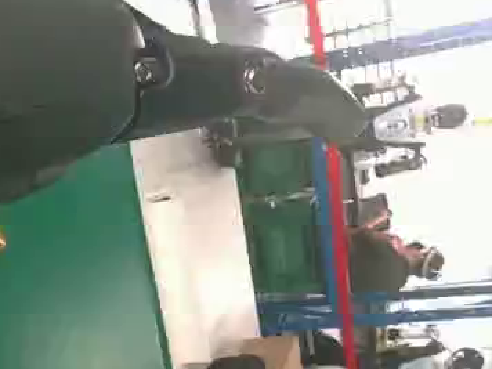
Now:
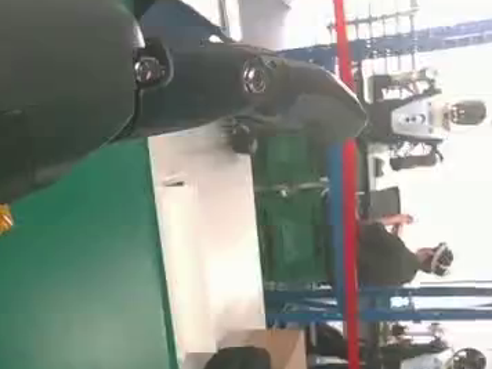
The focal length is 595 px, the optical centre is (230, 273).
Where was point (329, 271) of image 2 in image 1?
[321, 278]
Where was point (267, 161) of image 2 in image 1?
[252, 173]
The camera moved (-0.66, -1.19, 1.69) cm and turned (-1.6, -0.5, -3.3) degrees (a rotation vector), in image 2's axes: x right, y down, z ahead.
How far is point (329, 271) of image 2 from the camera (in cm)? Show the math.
Same point in image 1: (321, 278)
Lens distortion: small
With the camera's turn undone = (321, 278) rotated by (1.6, 0.5, 3.3) degrees = (326, 267)
Disparity in y = 267 - 271 = -4 px, too small to triangulate
Depth: about 218.3 cm
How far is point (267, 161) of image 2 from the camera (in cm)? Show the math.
Same point in image 1: (252, 173)
Lens distortion: small
With the camera's turn undone = (252, 173) rotated by (1.6, 0.5, 3.3) degrees = (264, 157)
Disparity in y = 157 - 161 = -4 px, too small to triangulate
Depth: about 201.6 cm
